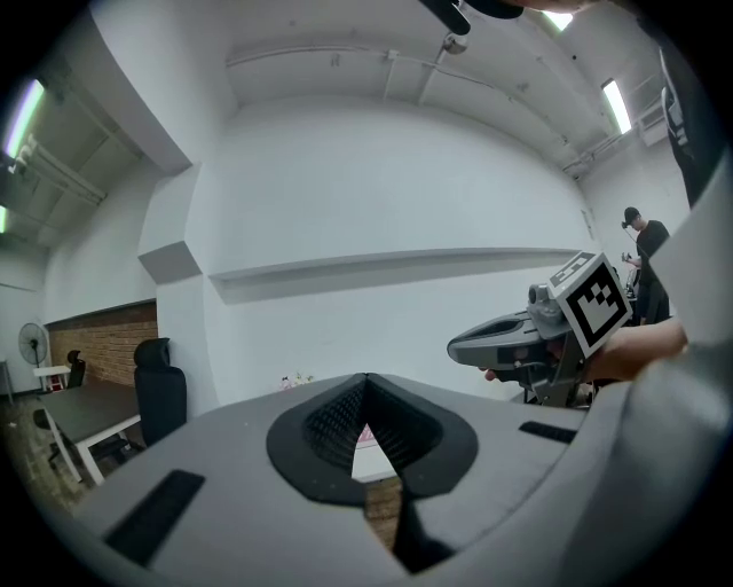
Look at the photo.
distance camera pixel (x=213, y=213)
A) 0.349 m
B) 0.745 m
B
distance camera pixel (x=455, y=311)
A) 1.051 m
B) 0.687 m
A
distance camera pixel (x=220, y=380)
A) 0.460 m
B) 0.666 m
B
